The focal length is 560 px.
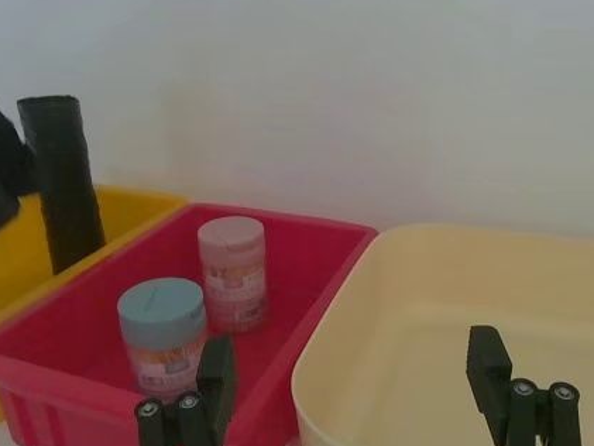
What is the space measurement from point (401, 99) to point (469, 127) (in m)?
0.060

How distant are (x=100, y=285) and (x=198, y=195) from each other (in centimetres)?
18.8

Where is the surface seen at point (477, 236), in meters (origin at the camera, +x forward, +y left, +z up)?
(0.417, -0.138, -0.010)

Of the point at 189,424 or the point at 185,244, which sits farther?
the point at 185,244

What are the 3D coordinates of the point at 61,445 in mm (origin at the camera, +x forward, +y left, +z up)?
(315, 131, -124)

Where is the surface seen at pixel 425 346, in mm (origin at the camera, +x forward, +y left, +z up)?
(408, -96, -92)

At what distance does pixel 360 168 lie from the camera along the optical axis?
49.2 cm

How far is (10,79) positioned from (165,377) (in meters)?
0.434

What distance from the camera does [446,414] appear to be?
13.70 inches

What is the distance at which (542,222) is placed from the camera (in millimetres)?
442

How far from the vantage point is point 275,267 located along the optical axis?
476 mm

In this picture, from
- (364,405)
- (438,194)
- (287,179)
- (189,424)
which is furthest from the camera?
(287,179)

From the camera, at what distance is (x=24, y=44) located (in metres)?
0.578

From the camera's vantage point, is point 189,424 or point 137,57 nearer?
point 189,424

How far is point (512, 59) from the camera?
398mm

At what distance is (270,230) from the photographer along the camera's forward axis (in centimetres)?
46.8

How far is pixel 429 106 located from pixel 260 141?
0.161m

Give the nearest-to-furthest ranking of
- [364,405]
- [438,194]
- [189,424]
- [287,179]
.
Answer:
[189,424], [364,405], [438,194], [287,179]

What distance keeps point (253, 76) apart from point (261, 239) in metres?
0.167

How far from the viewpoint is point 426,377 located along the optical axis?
0.378 metres

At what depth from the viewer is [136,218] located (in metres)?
0.525

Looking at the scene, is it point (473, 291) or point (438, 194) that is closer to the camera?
point (473, 291)

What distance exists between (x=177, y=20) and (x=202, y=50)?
35 mm
